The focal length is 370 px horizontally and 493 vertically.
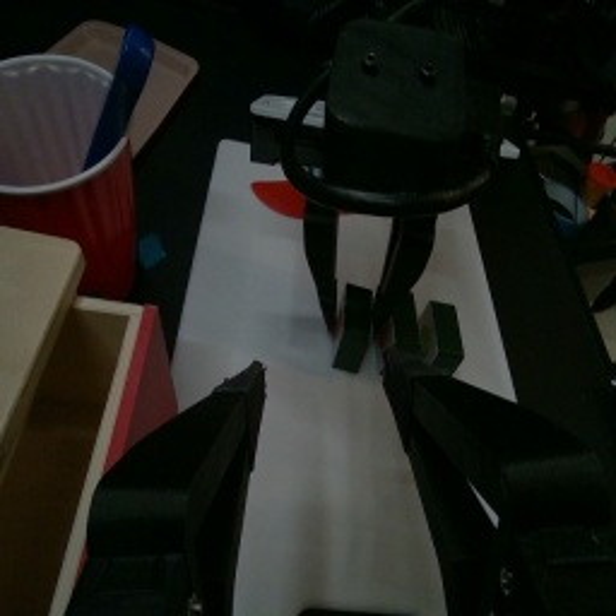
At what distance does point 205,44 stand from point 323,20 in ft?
0.494

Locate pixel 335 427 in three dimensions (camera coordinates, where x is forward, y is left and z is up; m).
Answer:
(0.261, -0.018, -0.058)

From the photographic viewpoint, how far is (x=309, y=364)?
278 millimetres

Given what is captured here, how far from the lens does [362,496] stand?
0.795 ft

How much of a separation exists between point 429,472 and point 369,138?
4.05 inches

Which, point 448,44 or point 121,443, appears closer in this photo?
point 121,443

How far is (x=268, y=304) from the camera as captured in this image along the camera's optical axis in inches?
11.64

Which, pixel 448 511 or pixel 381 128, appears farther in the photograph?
pixel 381 128

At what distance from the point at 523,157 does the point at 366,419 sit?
0.363 meters

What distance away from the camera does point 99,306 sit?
6.68 inches

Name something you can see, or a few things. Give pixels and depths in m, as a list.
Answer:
- red cup (73,157): 0.257 m
- blue knife (121,73): 0.178 m

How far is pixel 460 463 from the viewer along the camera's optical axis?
3.44 inches

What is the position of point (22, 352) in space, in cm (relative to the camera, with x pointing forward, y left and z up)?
(14.5, 11.3, -1.1)

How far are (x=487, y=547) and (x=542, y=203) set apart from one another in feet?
1.373

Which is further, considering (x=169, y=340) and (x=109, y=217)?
(x=169, y=340)

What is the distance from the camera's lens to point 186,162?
0.356 m

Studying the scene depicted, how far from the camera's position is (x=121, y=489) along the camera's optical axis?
7.3 cm

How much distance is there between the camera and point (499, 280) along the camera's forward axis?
14.01 inches
